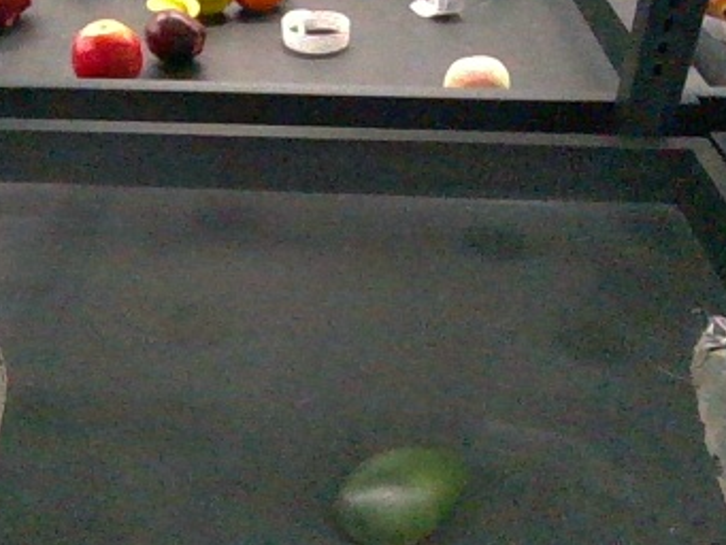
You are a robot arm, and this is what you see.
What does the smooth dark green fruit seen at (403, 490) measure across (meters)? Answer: Approximately 0.058 meters.
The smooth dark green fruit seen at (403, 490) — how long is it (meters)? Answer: My estimate is 0.085 meters.
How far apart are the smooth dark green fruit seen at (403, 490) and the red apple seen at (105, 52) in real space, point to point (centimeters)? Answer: I get 74.3 centimeters.
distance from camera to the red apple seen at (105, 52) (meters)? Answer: It's roughly 1.125 meters from the lens.
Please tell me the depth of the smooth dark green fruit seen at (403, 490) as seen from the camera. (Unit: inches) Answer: It's roughly 21.2 inches from the lens.
